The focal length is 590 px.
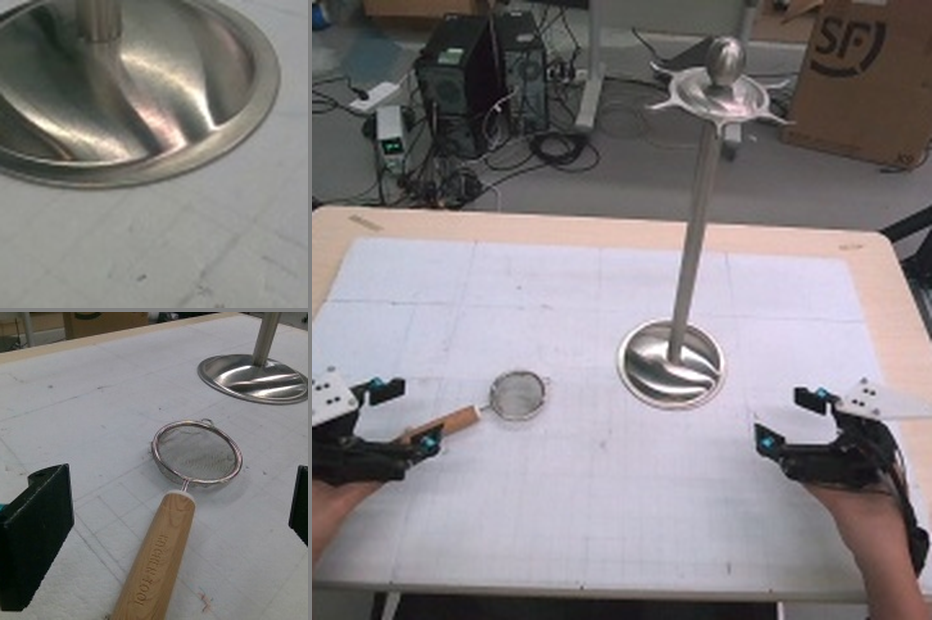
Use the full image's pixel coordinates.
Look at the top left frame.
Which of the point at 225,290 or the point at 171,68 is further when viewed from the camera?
the point at 171,68

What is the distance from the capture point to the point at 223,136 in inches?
8.75

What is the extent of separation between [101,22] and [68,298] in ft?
0.393

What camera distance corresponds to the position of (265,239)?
190 mm

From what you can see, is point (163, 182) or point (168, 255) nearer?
point (168, 255)

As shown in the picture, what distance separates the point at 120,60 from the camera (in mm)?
244

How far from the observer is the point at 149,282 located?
17.8cm

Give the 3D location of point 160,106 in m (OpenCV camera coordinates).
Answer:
(0.002, -0.018, 0.228)

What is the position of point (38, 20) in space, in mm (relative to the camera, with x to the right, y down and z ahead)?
(-56, -65, 280)

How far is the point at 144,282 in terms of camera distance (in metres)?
0.178

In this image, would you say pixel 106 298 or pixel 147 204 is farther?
pixel 147 204

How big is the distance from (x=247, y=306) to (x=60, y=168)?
80 mm

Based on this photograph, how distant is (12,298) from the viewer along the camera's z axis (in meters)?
0.173

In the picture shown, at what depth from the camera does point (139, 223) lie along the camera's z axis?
0.195m

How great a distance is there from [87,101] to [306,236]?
0.095 m

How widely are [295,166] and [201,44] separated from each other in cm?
7.2

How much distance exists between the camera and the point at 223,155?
218 millimetres
